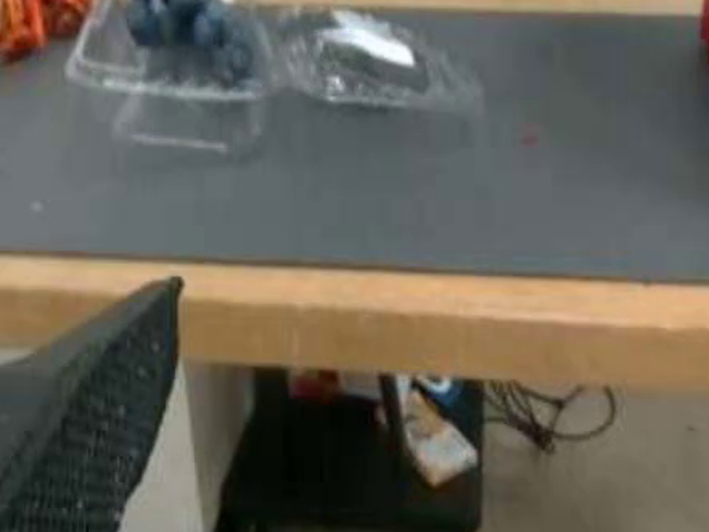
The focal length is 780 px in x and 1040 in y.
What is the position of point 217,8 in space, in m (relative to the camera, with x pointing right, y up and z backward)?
(-0.091, 0.132, -0.546)

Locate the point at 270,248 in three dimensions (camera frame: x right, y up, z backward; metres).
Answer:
(-0.033, 0.005, -0.328)

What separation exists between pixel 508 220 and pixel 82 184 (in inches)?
8.06

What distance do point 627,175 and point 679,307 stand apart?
102mm

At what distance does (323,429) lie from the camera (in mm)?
1416

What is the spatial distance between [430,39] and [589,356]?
1.124ft

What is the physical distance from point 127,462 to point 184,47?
44.5cm

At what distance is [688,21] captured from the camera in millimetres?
620

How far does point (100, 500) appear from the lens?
0.100 meters

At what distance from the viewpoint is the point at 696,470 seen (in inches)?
56.01

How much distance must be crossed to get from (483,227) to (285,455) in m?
1.065

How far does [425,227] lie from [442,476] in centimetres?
101.9

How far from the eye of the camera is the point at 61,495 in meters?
0.091

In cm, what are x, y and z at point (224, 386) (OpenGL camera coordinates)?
(-20.9, -14.8, -131.0)

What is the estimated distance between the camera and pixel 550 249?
1.029 feet

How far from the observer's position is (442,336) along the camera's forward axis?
286 mm

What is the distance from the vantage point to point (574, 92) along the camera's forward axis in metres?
0.479

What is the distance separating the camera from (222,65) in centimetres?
48.8
